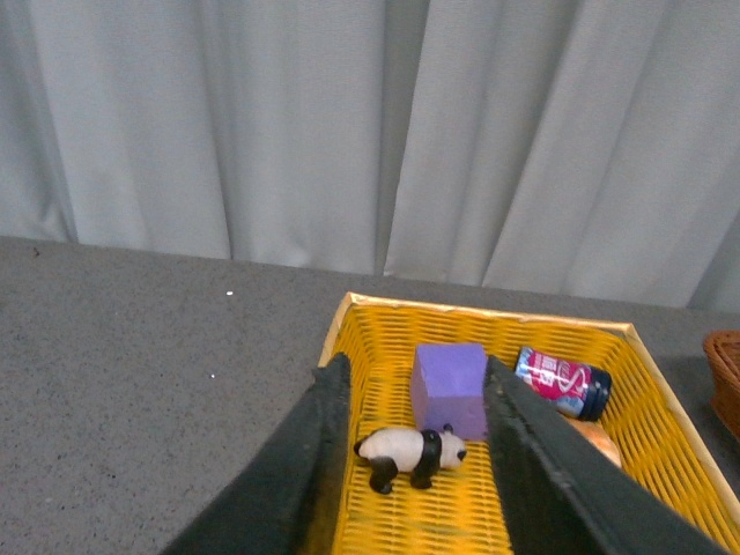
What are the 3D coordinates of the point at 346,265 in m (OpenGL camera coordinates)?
(-0.029, 0.025, -0.582)

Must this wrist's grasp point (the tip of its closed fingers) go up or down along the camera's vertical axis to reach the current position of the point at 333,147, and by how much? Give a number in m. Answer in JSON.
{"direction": "up", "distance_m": 0.164}

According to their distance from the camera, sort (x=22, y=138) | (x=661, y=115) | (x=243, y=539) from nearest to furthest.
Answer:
(x=243, y=539)
(x=661, y=115)
(x=22, y=138)

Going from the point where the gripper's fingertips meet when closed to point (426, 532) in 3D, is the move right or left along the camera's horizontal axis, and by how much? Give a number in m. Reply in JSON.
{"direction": "right", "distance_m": 0.030}

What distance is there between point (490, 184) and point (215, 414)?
1.212 ft

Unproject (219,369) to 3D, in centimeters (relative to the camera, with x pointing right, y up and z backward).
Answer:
(-14.5, -8.1, -44.4)

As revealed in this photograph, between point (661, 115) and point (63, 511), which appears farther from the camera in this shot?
point (661, 115)

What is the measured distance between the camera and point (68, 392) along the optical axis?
1.342 ft

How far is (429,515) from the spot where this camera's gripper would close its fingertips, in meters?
0.284

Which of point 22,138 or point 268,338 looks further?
point 22,138

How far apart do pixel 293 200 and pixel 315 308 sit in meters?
0.128

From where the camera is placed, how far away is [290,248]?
57.7 centimetres

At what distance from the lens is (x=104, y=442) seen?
373 millimetres

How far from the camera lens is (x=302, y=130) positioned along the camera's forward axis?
484 millimetres

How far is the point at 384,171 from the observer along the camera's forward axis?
51.6 cm

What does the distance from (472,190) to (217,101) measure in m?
0.291

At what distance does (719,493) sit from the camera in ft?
1.005

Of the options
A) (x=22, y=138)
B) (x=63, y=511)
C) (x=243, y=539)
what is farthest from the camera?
(x=22, y=138)

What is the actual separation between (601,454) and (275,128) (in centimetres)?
48.3

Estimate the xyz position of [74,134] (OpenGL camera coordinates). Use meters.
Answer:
(-0.329, 0.168, -0.511)

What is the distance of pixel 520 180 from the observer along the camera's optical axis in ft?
1.603

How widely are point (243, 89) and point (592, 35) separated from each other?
1.102ft

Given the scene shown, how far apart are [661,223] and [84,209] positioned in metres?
0.687

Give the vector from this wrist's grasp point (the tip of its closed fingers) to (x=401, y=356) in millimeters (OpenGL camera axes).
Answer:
(22, -52, -356)

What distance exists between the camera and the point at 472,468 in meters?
0.371

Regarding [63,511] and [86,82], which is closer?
[63,511]

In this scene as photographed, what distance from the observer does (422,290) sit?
0.570 m
